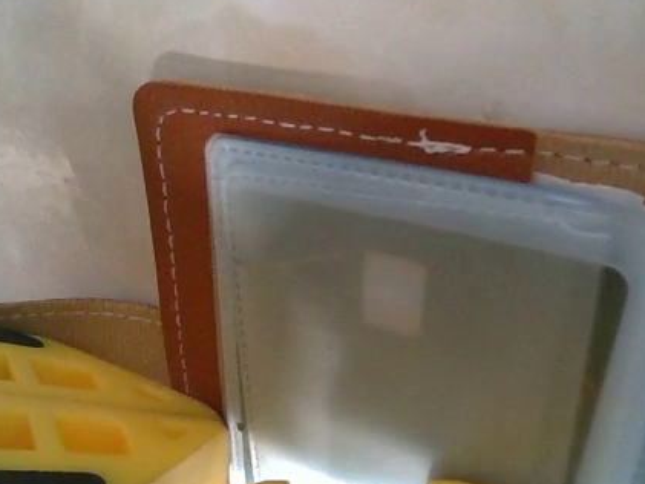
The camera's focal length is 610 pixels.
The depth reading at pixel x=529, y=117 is 7.2 cm.
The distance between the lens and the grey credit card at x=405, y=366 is 8.6 cm.
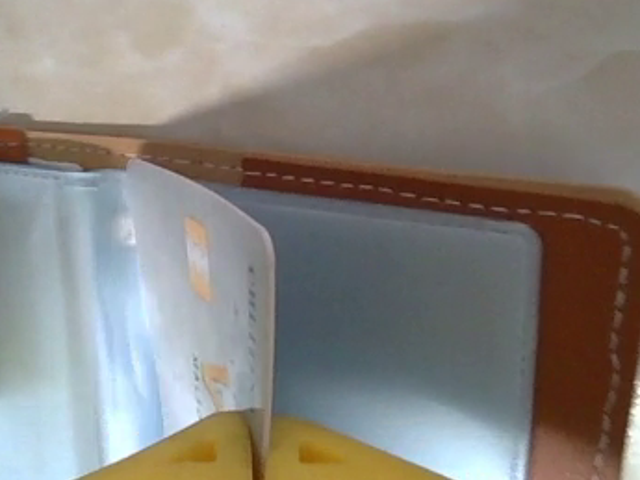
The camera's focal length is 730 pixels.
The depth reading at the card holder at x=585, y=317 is 10.8 cm.
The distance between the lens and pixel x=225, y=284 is 9.7 cm.
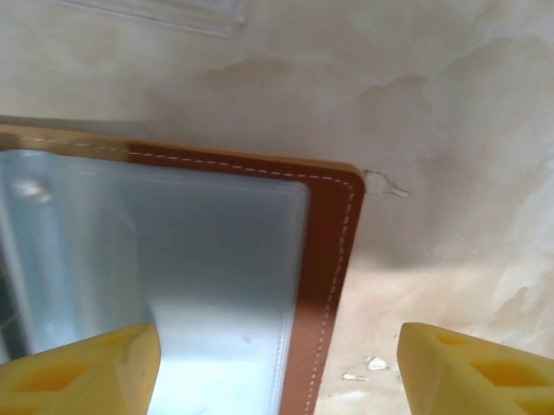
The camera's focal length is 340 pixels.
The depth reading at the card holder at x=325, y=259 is 9.8 cm.
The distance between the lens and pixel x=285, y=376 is 11.6 cm.
